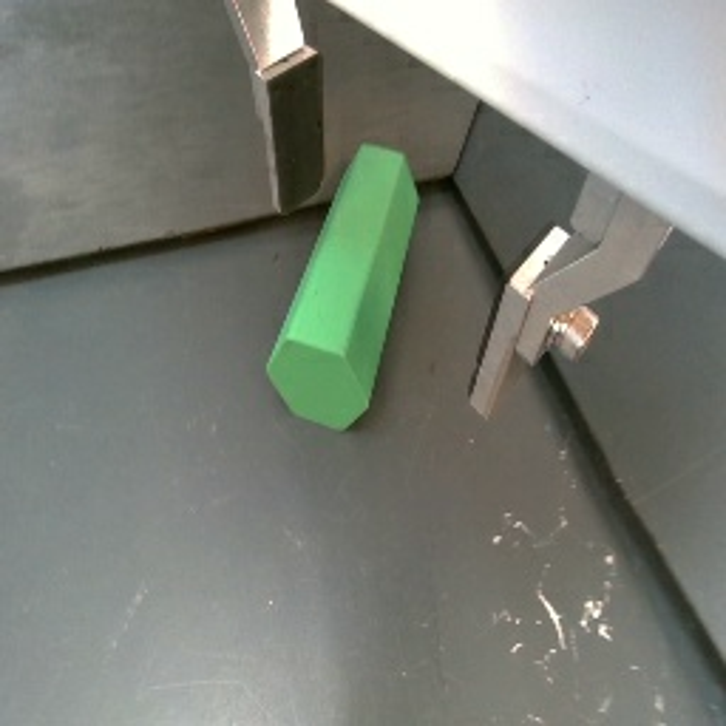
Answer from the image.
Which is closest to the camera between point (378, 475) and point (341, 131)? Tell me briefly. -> Point (378, 475) is nearer the lens.
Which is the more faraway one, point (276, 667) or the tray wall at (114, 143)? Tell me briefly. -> The tray wall at (114, 143), I'd say.
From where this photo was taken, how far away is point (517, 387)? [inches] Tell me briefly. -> Estimated at 7.7 inches.
